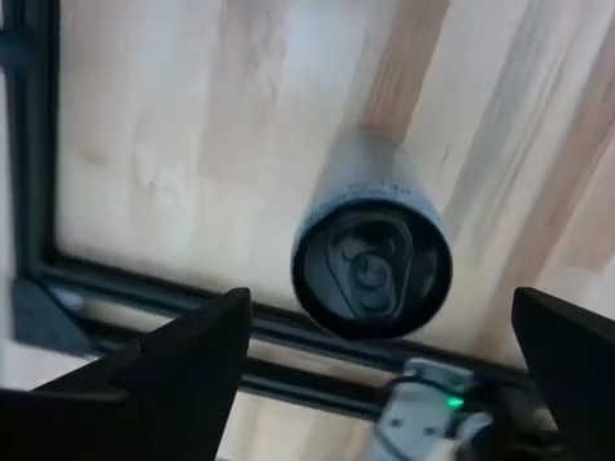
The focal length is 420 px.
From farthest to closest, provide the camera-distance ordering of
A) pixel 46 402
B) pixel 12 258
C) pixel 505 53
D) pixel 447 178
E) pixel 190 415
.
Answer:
pixel 12 258 > pixel 447 178 > pixel 505 53 > pixel 190 415 > pixel 46 402

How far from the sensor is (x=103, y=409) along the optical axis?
53 mm

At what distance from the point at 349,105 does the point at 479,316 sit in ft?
0.531

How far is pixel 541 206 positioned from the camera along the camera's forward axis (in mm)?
237

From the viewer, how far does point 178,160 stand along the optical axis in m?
0.250

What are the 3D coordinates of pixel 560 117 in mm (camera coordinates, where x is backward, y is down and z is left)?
(-218, -63, -140)

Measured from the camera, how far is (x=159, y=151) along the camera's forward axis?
0.817ft

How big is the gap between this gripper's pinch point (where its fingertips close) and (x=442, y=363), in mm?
203

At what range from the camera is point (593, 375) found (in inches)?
2.84

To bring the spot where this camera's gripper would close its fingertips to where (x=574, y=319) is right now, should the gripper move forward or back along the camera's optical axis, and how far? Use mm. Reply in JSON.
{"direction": "back", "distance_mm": 29}

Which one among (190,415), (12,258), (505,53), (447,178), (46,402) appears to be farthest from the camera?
(12,258)

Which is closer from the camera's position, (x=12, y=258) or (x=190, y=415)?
(x=190, y=415)

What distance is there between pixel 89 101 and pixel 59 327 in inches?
6.27

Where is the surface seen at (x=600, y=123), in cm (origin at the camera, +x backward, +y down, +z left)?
(-21.6, -6.0, -16.3)

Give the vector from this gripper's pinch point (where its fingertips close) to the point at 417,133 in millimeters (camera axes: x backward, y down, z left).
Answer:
(-122, -75, -42)

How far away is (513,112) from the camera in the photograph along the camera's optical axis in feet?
0.721

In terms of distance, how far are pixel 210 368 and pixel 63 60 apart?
0.224m

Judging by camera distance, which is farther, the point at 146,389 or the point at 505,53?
the point at 505,53

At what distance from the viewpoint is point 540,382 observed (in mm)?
90

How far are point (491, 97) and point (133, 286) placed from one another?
248 mm

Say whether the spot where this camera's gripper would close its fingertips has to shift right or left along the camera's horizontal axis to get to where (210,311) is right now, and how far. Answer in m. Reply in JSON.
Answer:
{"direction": "left", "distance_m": 0.041}

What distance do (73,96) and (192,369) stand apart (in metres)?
0.222

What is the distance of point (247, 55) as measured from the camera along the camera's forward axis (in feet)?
0.736

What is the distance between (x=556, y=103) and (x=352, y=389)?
8.95 inches

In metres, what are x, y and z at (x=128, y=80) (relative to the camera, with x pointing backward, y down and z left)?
(-0.236, -0.082, 0.097)

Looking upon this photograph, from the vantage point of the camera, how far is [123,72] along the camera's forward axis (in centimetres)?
23.4
